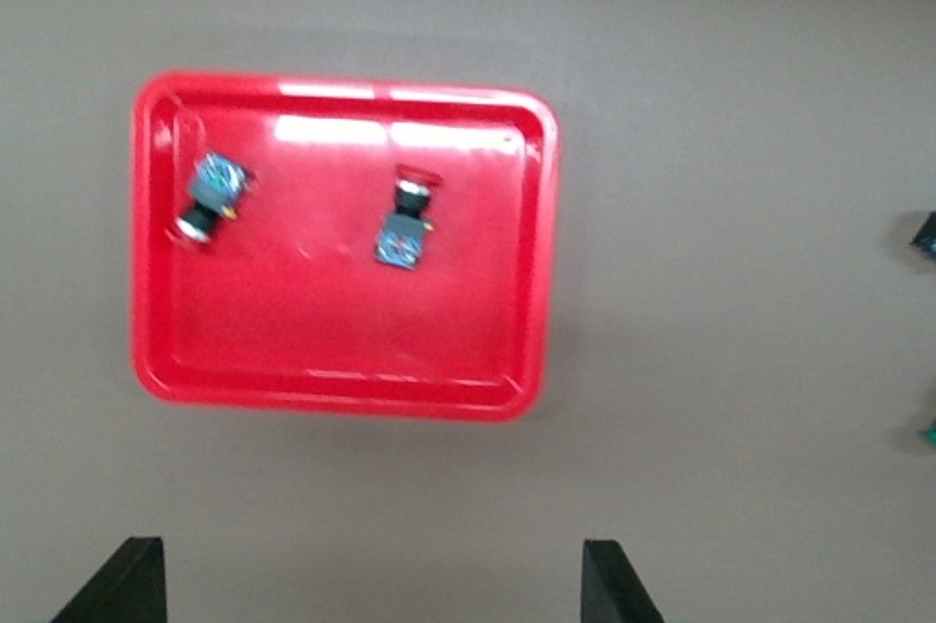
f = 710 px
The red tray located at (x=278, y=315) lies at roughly 59.1 cm from the camera.
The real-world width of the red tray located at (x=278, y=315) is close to 32.8 cm.
